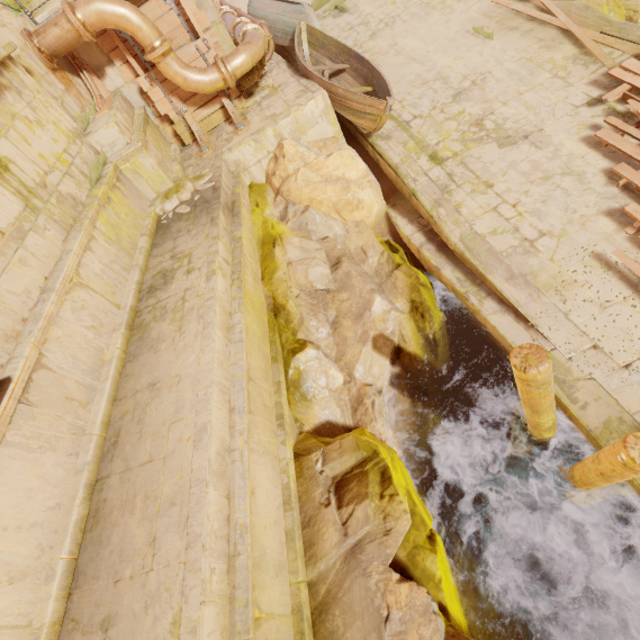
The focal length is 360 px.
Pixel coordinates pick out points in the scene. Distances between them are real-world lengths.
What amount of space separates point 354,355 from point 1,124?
21.6 feet

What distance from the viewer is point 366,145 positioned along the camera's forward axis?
9.35 m

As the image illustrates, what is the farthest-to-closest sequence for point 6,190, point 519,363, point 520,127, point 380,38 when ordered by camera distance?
point 380,38
point 520,127
point 6,190
point 519,363

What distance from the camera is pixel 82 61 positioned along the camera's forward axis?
832cm

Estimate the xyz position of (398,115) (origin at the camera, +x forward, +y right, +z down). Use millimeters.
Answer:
(8849, 1952, -5046)

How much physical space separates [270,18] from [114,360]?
1189cm

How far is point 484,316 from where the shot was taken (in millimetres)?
6226

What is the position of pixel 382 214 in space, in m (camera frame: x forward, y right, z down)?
(8.55, 1.51, -2.52)

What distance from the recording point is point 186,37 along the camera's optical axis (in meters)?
8.56

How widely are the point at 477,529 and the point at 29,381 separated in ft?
21.0

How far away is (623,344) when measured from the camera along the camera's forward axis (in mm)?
5115

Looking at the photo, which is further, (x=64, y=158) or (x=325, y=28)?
(x=325, y=28)

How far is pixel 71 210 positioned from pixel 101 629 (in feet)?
19.1

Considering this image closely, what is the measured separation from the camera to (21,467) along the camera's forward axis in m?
3.82

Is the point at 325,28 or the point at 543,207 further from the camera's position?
the point at 325,28

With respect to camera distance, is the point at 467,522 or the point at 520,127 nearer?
the point at 467,522

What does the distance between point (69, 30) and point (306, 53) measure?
20.6 ft

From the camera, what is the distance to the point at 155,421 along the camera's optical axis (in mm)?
4485

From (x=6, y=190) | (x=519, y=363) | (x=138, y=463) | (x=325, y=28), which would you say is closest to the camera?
(x=519, y=363)

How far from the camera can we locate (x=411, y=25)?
10436 millimetres

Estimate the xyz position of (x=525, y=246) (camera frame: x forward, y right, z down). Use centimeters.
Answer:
(632, 366, -129)

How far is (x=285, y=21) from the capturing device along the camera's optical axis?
11084 millimetres

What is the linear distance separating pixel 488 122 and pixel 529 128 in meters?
0.86
